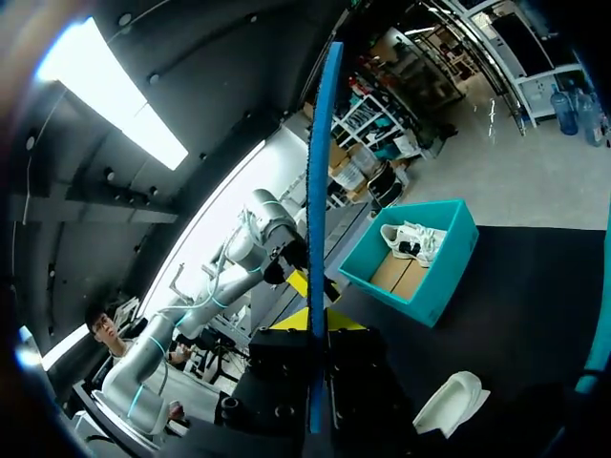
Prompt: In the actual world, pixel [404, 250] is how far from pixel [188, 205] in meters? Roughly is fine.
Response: ~4.9 m.

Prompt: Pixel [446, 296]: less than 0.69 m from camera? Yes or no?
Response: Yes.

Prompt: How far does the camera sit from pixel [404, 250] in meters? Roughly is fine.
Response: ~0.6 m.

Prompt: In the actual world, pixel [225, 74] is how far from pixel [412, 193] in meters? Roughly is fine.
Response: ~3.5 m.

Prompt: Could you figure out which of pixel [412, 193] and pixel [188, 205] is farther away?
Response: Pixel [188, 205].

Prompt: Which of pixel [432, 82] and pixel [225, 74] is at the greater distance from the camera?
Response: Pixel [432, 82].

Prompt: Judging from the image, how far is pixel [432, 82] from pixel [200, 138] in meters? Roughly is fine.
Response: ~5.4 m.

